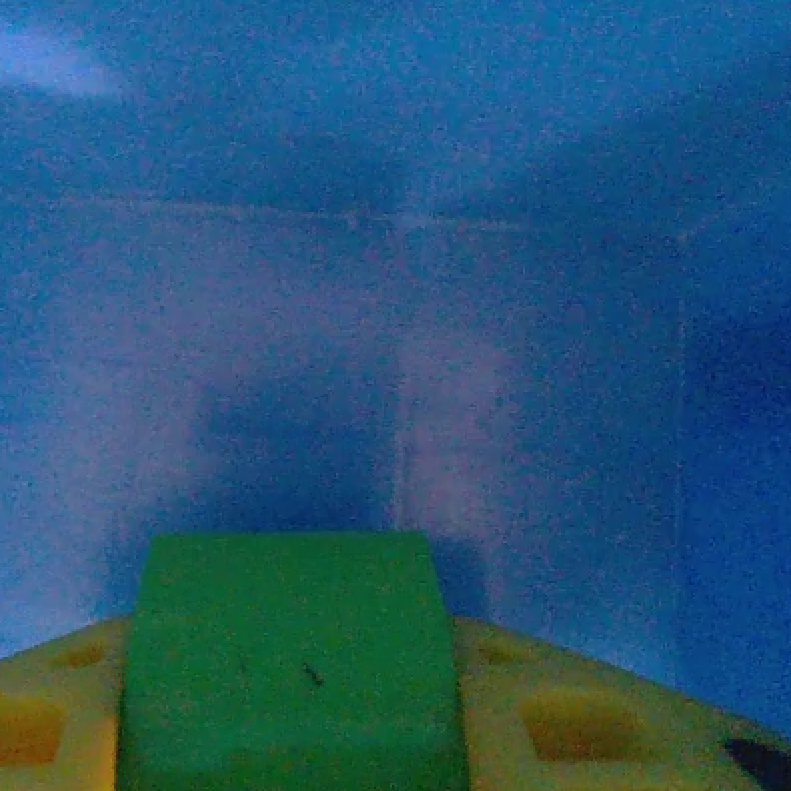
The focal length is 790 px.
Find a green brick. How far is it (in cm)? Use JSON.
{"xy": [292, 686], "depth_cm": 6.9}
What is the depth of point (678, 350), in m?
0.116
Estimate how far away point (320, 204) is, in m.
0.113
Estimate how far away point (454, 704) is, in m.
0.071
